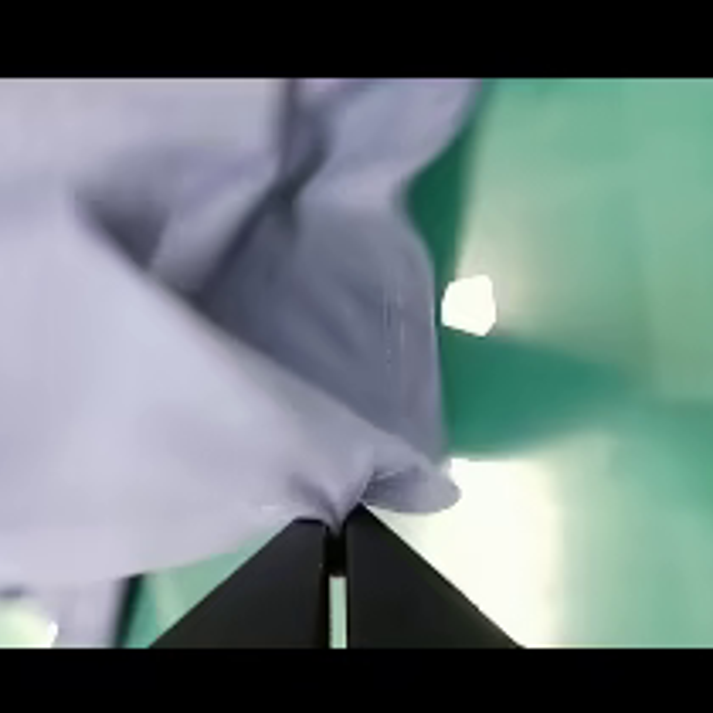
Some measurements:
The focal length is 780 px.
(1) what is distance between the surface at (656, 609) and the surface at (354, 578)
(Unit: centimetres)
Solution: 17.2
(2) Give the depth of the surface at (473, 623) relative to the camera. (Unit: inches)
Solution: 4.4
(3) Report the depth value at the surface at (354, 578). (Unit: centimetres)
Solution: 12.7
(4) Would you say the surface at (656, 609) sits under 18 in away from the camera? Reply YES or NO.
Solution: YES
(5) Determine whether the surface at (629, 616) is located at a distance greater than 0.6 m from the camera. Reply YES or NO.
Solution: NO
